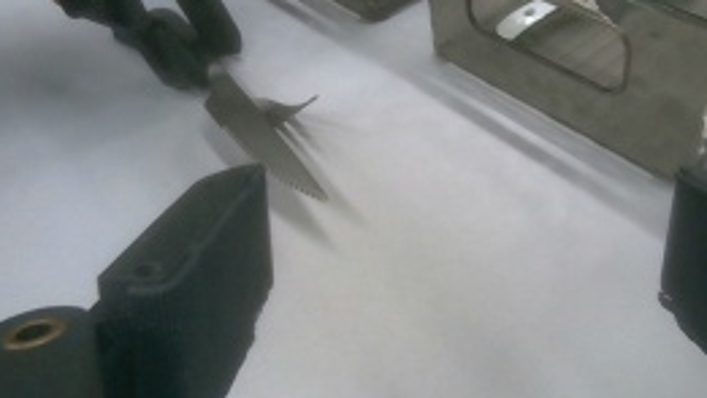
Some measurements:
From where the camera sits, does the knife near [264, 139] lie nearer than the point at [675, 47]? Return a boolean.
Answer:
false
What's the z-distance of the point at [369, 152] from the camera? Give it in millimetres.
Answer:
270
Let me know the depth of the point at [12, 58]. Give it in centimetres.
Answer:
37.7
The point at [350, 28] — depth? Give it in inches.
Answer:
13.5
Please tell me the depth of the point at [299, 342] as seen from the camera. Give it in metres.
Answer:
0.212
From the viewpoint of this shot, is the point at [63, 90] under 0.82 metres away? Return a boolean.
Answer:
true
